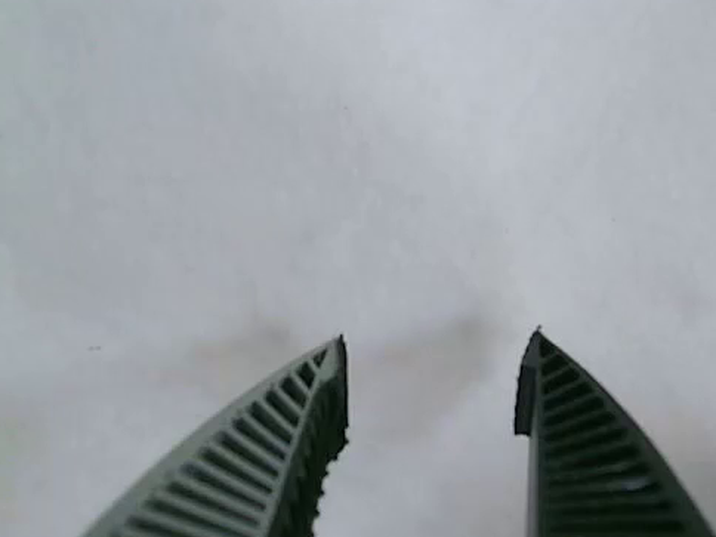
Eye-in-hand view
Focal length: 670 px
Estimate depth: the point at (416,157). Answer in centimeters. roughly 14.7 cm
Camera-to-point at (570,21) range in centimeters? roughly 14.7 cm
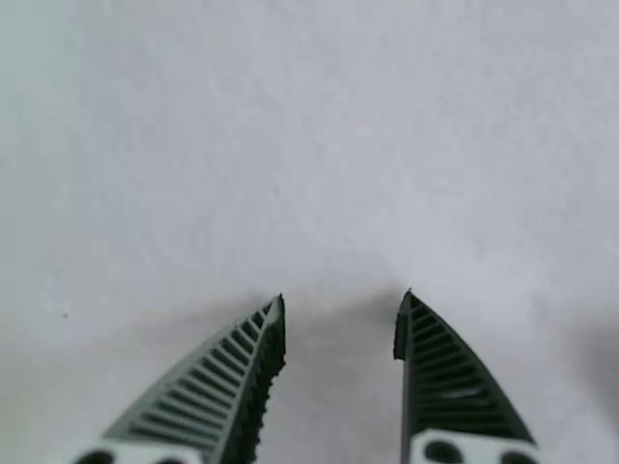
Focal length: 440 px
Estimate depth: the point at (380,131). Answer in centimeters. roughly 14.0 cm
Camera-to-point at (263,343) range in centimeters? roughly 10.3 cm
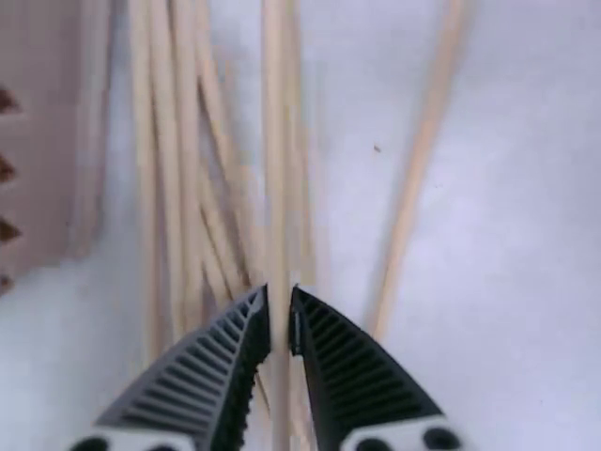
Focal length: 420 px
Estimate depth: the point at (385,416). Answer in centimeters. roughly 9.7 cm
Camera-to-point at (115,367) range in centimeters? roughly 15.5 cm
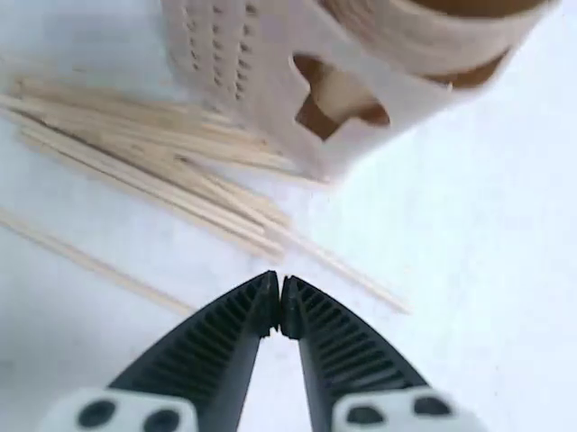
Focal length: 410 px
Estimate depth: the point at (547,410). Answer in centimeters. roughly 30.4 cm
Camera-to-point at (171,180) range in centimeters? roughly 27.3 cm
